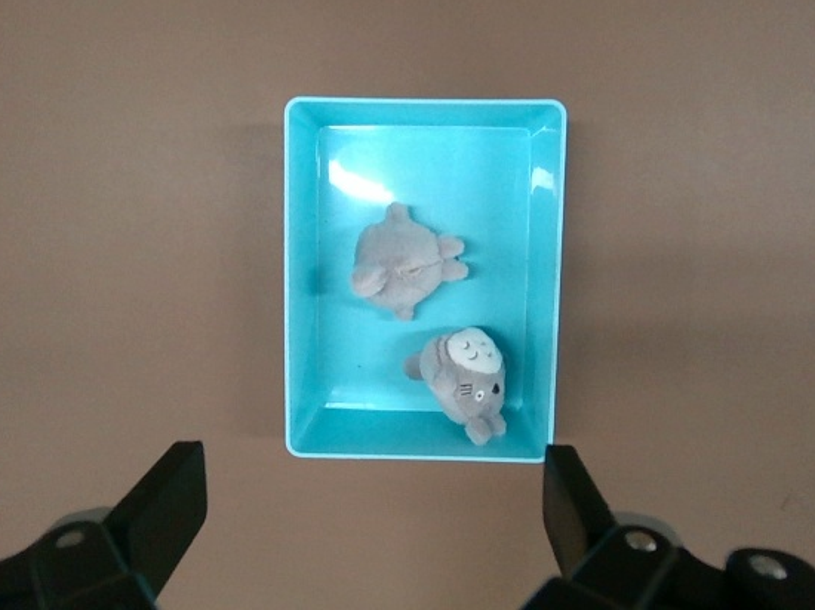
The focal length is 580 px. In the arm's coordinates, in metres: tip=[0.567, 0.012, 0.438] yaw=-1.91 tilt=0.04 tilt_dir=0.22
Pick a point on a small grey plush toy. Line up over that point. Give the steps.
Small grey plush toy: at (400, 265)
Going straight down, the gripper lands at: (410, 304)
Error right in the picture ≈ -0.007 m
Error up in the picture ≈ 0.039 m
Picture right, in the arm's axes = (cos(yaw), sin(yaw)) = (cos(-1.91), sin(-1.91)) = (-0.333, -0.943)
Picture up, in the arm's axes = (-sin(yaw), cos(yaw)) = (0.943, -0.333)
Move = error right · picture right + error up · picture up = -0.007 · (-0.333, -0.943) + 0.039 · (0.943, -0.333) = (0.039, -0.006) m
New position = tip + move = (0.567, 0.012) + (0.039, -0.006) = (0.606, 0.006) m
Distance to move = √(0.039² + (-0.006)²) = 0.039 m
Lined up already (within 0.02 m)? 0.039 ≥ 0.02, so no
